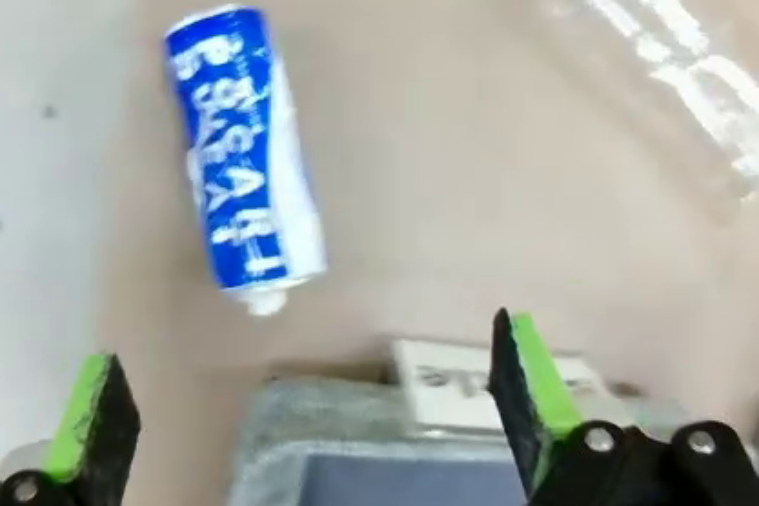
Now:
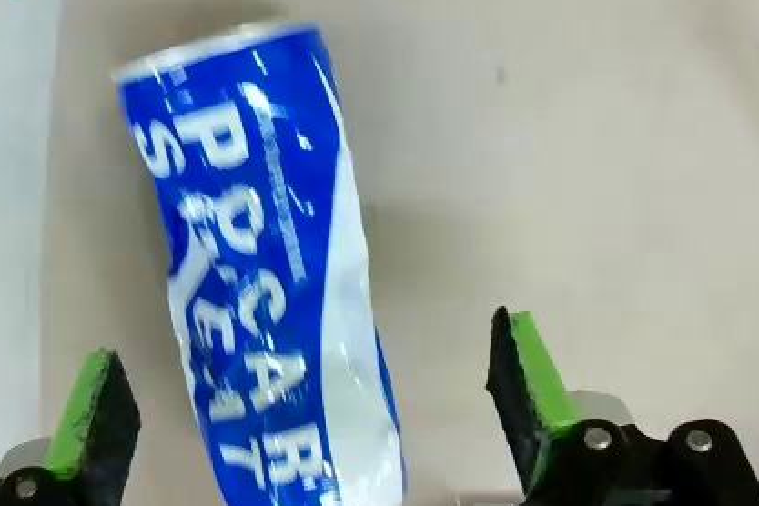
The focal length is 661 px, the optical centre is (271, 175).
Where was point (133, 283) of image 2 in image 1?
[168, 174]
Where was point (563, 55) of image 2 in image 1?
[412, 38]
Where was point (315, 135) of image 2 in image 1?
[263, 50]
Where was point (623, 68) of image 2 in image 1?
[452, 44]
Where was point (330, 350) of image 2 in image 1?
[275, 163]
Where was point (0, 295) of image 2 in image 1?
[28, 379]
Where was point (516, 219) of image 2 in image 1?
[393, 133]
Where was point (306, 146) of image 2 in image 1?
[259, 54]
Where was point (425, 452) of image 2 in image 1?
[355, 295]
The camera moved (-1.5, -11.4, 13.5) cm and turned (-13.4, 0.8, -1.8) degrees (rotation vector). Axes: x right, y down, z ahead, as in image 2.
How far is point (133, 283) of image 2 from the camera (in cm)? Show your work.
In image 1: (168, 174)
Lens distortion: small
Without the rotation = (168, 174) rotated by (13.4, -0.8, 1.8) degrees = (158, 13)
Shift in y = 13 - 283 = -270 px
Pixels from centre = 13 - 175 = -162 px
Depth = (focal length * move down - pixels from centre * move ahead) / shift = (661 * (-11.4) - (-162) * 13.5) / (-270) = (-7535.4 - (-2187)) / (-270) = -5348.4 / (-270) = 19.8 cm
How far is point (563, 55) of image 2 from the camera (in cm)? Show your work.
In image 1: (412, 38)
Lens distortion: too large to triangulate
Estimated depth ≈ 18.9 cm
